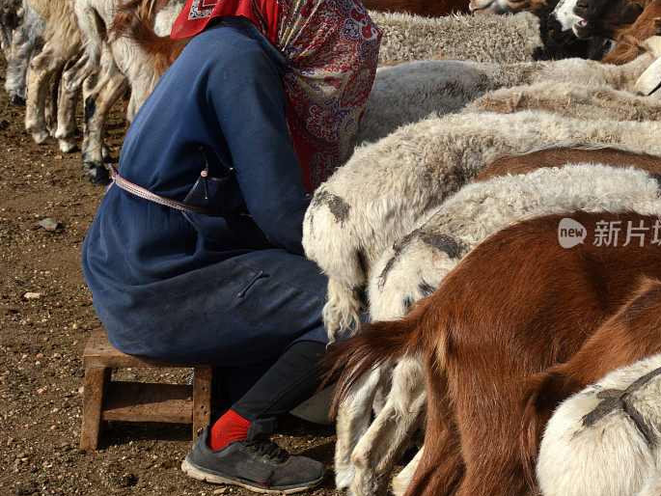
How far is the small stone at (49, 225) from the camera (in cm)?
976.2
